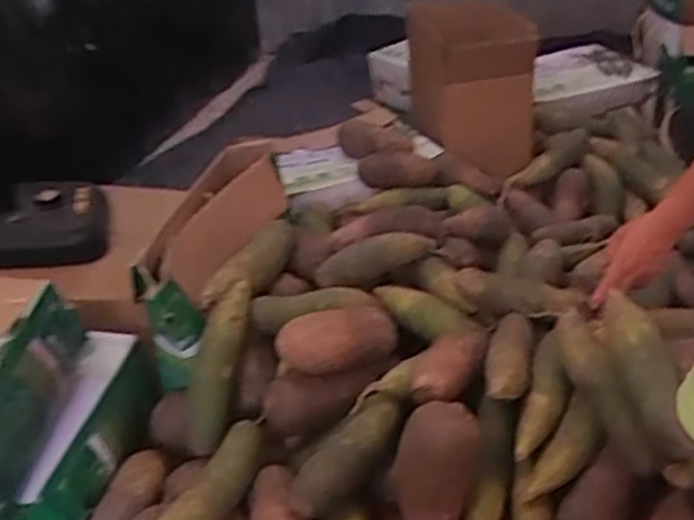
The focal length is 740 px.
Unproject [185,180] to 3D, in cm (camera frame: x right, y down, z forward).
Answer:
(-44.9, -22.1, 207.6)

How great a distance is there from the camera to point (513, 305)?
1.01 m

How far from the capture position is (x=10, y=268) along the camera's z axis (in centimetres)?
116.7

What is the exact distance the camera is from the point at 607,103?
1750mm

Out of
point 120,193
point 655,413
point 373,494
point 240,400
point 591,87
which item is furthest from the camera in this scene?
point 591,87

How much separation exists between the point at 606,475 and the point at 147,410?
588mm

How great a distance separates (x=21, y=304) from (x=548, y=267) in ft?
2.44

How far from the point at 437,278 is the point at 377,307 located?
160mm

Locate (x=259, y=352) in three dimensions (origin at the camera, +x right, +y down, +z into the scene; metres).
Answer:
(-0.116, 0.123, 0.983)

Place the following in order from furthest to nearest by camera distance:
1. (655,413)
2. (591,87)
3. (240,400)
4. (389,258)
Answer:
(591,87) > (389,258) > (240,400) > (655,413)

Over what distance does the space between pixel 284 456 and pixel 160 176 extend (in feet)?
3.90

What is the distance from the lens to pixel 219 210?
1.17 m

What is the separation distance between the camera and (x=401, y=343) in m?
0.99

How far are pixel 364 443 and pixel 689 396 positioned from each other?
0.48 meters

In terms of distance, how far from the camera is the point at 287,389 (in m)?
0.92

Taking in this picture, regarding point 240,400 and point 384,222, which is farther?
point 384,222

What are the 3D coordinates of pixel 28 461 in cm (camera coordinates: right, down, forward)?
(-35.1, 22.3, 83.0)

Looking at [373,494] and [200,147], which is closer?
[373,494]

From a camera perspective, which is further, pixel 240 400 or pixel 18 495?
pixel 240 400

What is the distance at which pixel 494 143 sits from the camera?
1497mm

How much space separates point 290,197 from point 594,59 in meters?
1.02

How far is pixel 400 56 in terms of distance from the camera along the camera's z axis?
7.349 ft

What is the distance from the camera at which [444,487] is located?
2.640ft
